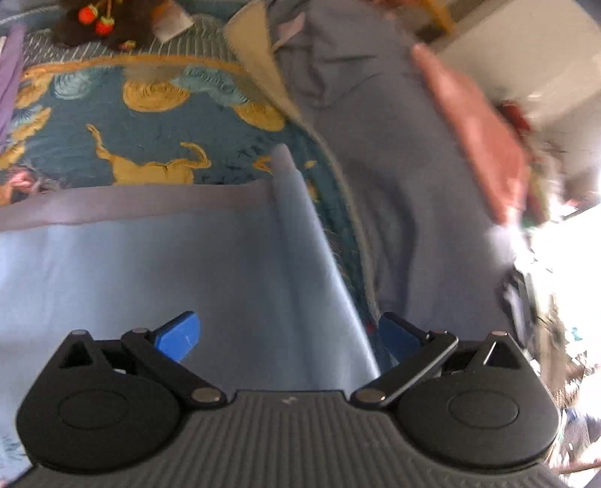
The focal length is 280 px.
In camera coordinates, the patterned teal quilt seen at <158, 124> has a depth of 0.266 meters.
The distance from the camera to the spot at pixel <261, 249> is 0.277 meters.
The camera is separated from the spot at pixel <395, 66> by 0.282 meters.
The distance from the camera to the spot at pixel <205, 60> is 0.337 meters.
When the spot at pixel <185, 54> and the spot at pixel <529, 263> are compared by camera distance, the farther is the spot at pixel <185, 54>.
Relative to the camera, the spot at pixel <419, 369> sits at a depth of 0.069 meters.
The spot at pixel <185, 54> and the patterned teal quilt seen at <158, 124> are 0.160 meters apart.
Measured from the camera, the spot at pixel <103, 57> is 0.250 meters away.
